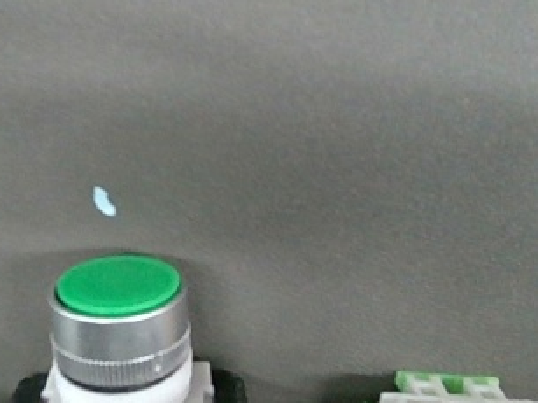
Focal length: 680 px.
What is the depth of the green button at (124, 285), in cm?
13.3
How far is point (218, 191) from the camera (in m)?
0.143
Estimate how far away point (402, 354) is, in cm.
15.5
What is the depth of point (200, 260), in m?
0.148
